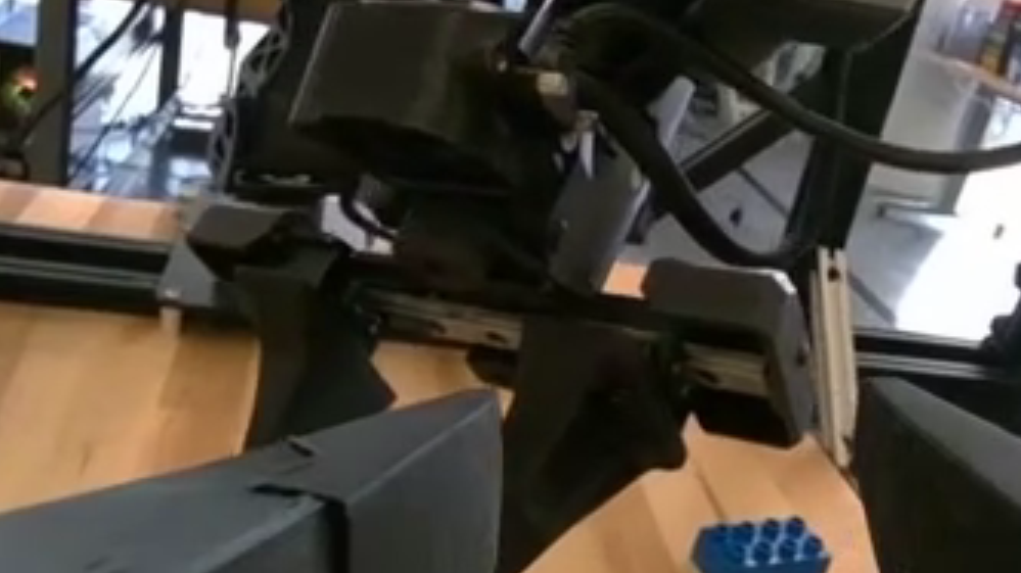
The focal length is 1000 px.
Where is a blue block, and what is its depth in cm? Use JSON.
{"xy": [755, 556], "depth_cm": 49.4}
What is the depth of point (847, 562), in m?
0.540
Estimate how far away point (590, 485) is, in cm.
24.8
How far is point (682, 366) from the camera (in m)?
0.242
